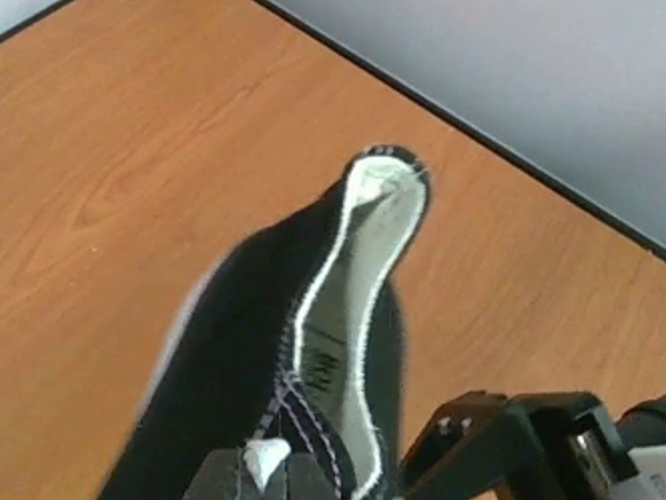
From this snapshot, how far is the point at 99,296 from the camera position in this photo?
576mm

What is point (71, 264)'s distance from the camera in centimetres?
58.5

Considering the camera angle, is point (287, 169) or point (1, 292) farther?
point (287, 169)

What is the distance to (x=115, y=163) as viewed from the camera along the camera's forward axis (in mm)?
652

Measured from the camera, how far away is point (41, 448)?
1.639 ft

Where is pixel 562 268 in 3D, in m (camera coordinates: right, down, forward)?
(0.207, 0.016, 0.739)

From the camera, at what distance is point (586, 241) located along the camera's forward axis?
76.9 cm

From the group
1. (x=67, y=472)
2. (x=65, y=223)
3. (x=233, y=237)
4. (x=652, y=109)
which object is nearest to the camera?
(x=67, y=472)

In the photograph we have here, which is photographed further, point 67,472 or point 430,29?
point 430,29

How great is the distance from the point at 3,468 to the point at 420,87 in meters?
0.601

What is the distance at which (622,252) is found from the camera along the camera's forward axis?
776 millimetres

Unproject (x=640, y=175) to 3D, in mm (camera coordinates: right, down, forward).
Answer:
(311, -77, 828)

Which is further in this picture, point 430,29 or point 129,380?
point 430,29

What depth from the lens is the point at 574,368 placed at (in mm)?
675

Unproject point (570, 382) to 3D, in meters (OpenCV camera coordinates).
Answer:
(0.192, 0.107, 0.665)

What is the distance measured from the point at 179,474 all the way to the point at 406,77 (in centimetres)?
79.5

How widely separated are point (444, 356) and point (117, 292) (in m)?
0.262

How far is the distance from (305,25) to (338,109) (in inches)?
6.79

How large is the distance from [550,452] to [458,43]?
0.621 meters

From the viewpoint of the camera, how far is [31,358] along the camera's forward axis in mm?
531

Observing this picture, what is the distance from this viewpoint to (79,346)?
1.800 feet

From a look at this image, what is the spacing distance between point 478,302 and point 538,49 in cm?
28.1

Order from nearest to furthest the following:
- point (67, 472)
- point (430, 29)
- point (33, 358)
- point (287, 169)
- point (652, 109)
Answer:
point (67, 472), point (33, 358), point (287, 169), point (652, 109), point (430, 29)
